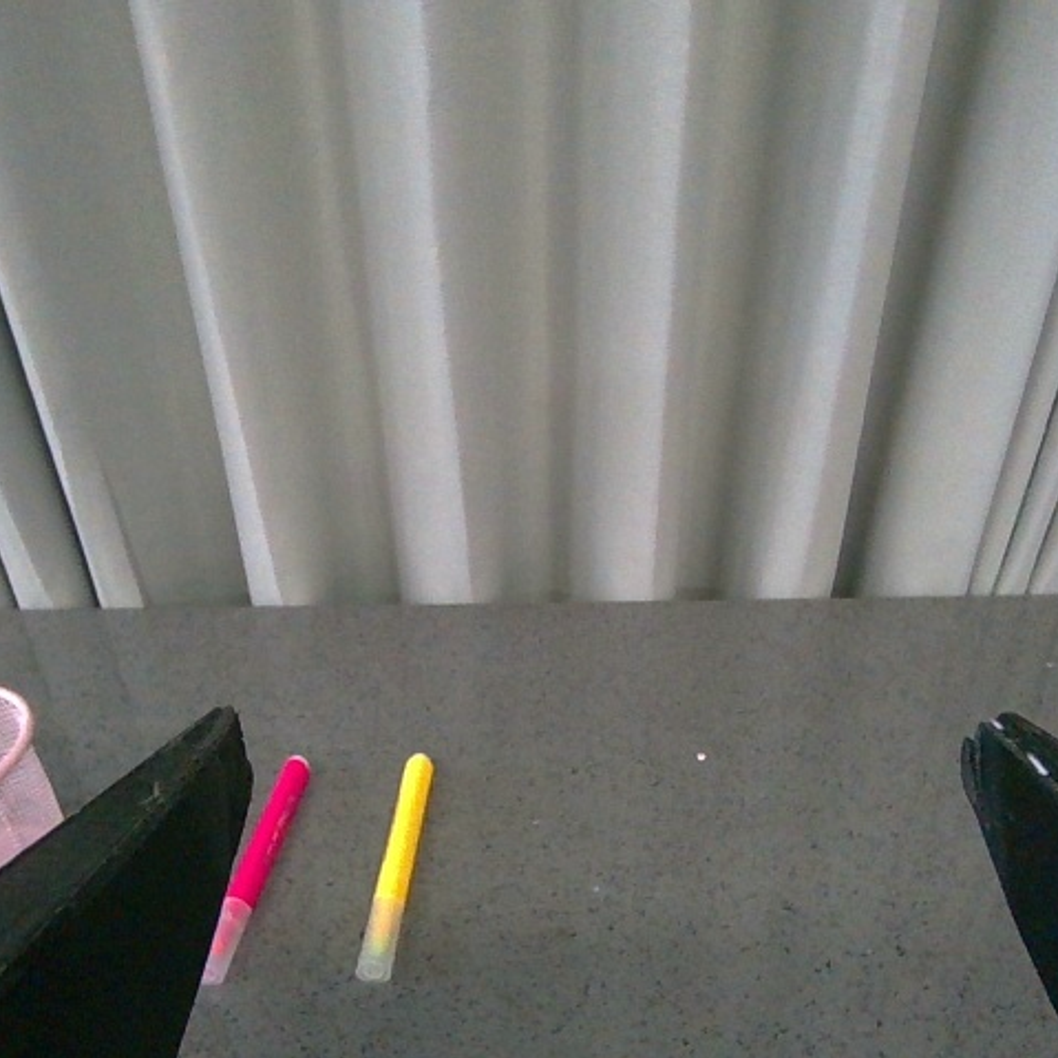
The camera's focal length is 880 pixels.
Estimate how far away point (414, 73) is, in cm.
48.6
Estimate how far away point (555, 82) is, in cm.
53.4
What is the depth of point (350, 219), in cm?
56.8
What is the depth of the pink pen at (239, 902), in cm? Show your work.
Actual size ≈ 13.1 cm
Opposite edges: (204, 984), (302, 759)
Size in pixels = √((302 - 204)² + (984 - 759)²) = 245 px
Distance = focal length · actual size / size in pixels = 880 · 13.1 / 245 = 47.1 cm
